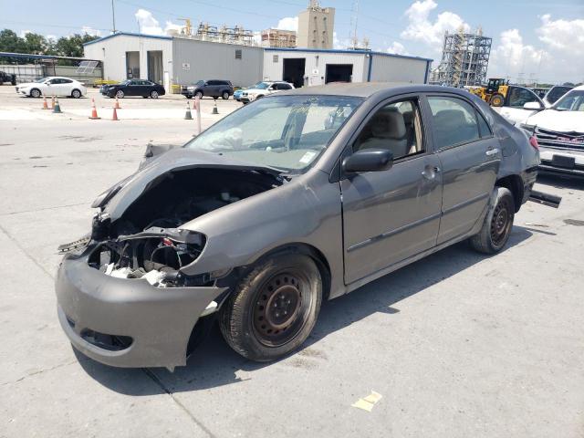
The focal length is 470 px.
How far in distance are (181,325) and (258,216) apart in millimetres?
733

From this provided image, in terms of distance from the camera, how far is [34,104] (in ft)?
85.1

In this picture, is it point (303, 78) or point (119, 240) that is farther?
point (303, 78)

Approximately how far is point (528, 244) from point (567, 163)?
361cm

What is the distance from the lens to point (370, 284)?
419 cm

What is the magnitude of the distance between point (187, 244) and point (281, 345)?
913 millimetres

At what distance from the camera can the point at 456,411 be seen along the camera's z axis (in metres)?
2.59

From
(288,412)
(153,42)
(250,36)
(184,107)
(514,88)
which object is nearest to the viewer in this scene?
(288,412)

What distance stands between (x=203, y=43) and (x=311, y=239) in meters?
52.4

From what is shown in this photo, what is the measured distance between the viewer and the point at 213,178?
3340 mm

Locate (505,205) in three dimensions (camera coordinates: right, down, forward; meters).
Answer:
(2.22, -0.14, 4.93)

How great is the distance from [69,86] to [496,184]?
3406cm

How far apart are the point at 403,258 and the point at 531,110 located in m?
9.79

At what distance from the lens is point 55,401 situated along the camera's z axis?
258 centimetres

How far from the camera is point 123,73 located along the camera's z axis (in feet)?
182

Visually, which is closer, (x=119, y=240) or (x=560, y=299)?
(x=119, y=240)

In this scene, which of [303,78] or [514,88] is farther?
[303,78]

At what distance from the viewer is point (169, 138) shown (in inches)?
552

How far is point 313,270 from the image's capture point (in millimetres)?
3029

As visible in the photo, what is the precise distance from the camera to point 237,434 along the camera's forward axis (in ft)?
7.77

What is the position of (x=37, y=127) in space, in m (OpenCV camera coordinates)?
(-8.23, -2.97, 15.30)

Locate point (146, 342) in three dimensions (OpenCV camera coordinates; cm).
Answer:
(-77, 66, 250)

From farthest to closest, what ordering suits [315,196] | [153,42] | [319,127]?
[153,42], [319,127], [315,196]
